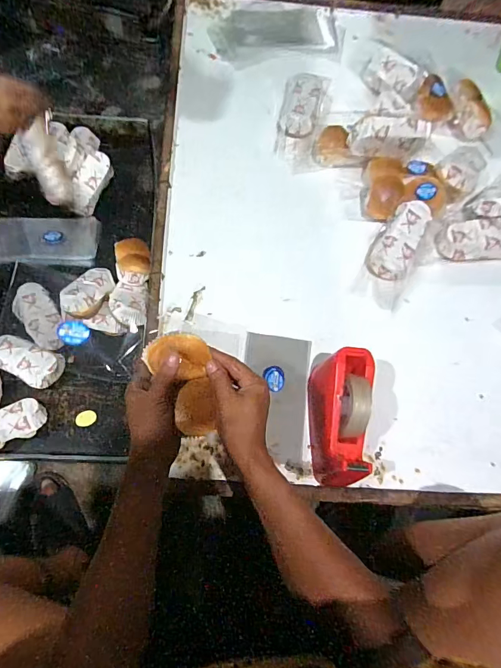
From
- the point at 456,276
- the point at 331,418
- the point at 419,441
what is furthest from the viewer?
the point at 456,276

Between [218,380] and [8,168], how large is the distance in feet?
2.73

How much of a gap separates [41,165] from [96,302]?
23.8 centimetres

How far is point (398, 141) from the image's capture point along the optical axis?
884 mm

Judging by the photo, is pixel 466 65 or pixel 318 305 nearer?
pixel 318 305

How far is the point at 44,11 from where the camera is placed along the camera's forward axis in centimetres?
136.3

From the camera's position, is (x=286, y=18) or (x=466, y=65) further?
(x=466, y=65)

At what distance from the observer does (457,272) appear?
872mm

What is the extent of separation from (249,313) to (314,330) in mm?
121

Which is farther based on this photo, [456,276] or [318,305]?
[456,276]

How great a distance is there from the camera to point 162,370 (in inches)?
17.71

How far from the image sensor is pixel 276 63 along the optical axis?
3.607 feet

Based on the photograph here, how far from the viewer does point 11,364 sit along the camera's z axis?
0.71 meters

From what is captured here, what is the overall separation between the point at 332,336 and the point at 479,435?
0.30m

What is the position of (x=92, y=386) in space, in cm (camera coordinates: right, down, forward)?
(-32.3, 11.4, 76.1)

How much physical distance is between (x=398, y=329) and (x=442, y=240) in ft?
0.69

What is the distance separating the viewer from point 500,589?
44.6 cm

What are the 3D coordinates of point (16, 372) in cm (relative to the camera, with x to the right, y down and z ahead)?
(-44.9, 8.2, 70.8)

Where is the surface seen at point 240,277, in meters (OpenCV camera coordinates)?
(-0.027, -0.092, 0.782)

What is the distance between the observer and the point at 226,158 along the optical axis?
3.015 ft

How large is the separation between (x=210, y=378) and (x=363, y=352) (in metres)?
0.27

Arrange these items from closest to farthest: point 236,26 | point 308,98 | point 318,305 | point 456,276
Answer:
point 318,305 → point 456,276 → point 308,98 → point 236,26

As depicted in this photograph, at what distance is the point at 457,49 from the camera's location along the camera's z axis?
129.7cm
